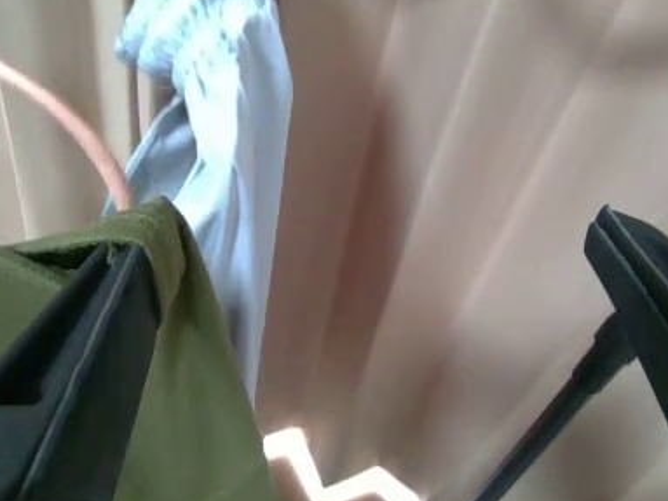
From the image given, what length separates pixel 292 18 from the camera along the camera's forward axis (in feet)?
1.77

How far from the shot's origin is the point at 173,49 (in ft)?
0.94

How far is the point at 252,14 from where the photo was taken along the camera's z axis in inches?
10.91

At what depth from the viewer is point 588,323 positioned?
2.222 feet

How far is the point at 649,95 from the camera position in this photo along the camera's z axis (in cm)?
48.8

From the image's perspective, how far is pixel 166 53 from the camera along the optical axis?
288 mm

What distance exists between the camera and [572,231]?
60.1 centimetres

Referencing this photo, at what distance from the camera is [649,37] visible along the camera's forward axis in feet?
1.50

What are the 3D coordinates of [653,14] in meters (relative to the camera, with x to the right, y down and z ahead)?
(0.255, -0.188, 0.446)

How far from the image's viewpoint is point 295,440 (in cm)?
110.5
